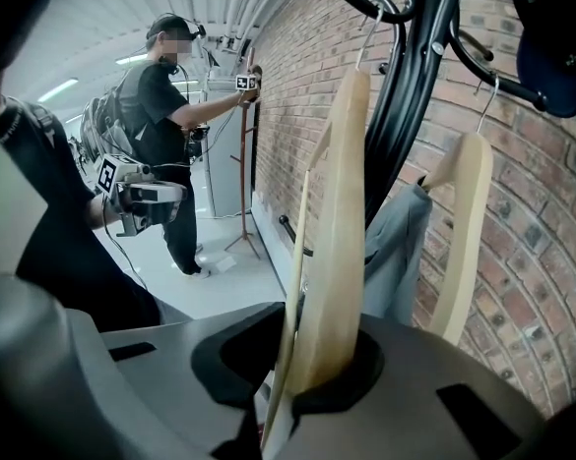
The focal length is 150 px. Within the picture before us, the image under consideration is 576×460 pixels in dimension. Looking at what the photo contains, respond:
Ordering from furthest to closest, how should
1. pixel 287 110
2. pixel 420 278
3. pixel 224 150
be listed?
pixel 224 150 → pixel 287 110 → pixel 420 278

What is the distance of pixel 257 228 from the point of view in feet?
6.03

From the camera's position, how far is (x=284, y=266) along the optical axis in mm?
1261

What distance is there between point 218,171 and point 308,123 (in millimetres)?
1270

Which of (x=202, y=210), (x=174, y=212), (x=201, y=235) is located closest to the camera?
(x=174, y=212)

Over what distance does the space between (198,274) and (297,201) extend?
3.948 ft

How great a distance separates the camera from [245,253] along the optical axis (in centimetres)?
155.8

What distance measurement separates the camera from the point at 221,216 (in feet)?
6.28

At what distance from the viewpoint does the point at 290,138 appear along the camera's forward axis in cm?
86.3

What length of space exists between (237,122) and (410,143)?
173.9 centimetres

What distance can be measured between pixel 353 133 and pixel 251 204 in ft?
6.80

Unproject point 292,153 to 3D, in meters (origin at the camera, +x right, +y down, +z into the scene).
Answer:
(0.029, -0.479, 0.873)

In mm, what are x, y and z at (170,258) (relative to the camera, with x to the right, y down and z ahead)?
(-1299, 323, 1406)

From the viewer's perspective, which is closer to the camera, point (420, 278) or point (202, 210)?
point (420, 278)

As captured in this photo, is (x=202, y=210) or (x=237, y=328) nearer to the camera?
(x=237, y=328)

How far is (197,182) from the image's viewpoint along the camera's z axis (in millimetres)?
2541

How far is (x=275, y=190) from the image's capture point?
1.25m

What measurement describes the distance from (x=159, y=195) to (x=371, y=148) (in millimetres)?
318

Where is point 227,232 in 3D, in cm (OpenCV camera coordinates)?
(-72.5, 3.0, 173.6)

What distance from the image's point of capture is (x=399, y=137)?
0.10m

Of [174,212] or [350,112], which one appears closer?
[350,112]

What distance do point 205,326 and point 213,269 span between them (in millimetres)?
1535

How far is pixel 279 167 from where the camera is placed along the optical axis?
110.4 centimetres
